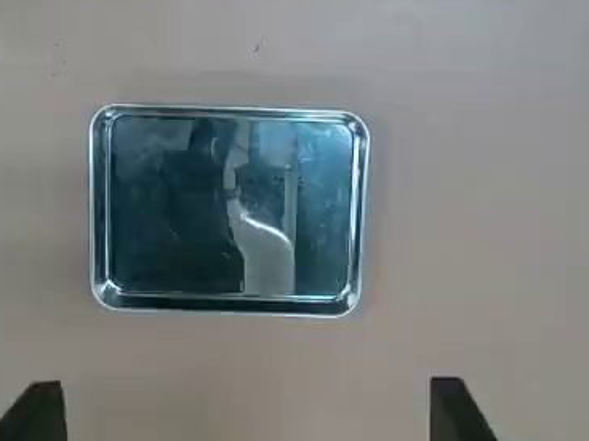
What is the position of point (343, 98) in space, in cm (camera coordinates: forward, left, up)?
(59.3, -4.7, 11.9)

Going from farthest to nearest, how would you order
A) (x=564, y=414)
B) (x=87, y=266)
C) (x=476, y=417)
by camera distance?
(x=564, y=414), (x=87, y=266), (x=476, y=417)

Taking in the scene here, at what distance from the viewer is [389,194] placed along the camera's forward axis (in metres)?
0.615

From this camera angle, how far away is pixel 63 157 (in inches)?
23.67

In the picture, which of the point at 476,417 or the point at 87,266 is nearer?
the point at 476,417

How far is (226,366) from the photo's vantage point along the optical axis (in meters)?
0.652

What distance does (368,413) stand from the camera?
0.666 metres

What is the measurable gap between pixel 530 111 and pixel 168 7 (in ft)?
1.191

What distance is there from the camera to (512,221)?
62.2cm

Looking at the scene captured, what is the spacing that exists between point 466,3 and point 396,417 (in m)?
0.426

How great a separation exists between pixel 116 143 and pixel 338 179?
0.714 feet

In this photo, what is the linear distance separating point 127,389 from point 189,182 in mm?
229

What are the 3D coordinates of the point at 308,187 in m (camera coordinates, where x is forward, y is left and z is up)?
(0.606, -0.013, 0.033)

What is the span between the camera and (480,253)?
629 mm

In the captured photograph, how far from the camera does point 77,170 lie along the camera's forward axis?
0.604m

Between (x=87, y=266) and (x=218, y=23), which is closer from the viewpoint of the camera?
(x=218, y=23)

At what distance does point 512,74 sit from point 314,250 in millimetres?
258

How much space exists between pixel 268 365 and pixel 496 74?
14.59 inches

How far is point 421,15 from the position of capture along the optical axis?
0.576 m

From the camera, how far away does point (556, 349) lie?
2.143 ft

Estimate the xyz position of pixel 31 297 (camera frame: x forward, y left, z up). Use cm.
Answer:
(63.2, 26.7, -7.8)

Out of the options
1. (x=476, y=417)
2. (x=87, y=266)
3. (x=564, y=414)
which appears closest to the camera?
(x=476, y=417)

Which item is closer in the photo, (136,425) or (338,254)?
(338,254)
